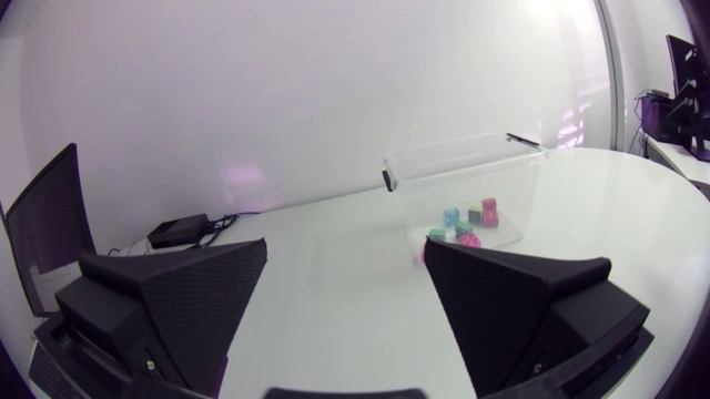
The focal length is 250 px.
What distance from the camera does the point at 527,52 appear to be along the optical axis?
2.197ft

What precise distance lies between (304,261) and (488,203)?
38.5 cm

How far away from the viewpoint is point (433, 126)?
2.501ft

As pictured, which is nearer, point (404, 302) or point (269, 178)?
point (404, 302)

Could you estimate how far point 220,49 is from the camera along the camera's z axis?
0.649 metres

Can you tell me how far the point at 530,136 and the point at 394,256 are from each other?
2.544ft

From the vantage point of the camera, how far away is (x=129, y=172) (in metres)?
0.765

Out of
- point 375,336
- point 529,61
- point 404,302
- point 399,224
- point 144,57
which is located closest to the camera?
point 375,336

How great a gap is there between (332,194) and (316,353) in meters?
0.569

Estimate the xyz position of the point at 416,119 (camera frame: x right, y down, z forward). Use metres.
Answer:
(0.226, -0.194, 0.753)

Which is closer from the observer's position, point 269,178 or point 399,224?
point 399,224

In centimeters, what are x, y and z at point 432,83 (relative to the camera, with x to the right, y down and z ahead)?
(27.5, -30.5, 71.6)

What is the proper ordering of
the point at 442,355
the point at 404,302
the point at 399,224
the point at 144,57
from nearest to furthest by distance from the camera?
the point at 442,355, the point at 404,302, the point at 399,224, the point at 144,57

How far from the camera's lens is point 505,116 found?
75.4 cm

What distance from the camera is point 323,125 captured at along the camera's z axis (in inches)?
29.59

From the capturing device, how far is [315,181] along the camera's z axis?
811 mm

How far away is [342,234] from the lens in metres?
0.597

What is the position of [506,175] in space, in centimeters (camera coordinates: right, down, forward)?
(25.5, -0.8, 33.8)

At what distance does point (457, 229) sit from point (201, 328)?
16.08 inches

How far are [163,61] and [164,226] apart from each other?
59.8 cm

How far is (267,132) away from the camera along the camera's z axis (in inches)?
29.55

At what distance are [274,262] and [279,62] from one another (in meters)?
0.561
